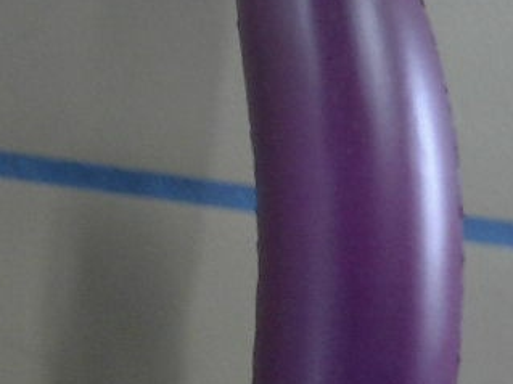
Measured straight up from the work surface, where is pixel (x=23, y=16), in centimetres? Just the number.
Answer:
0.0
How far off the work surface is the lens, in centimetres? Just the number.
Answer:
28.7
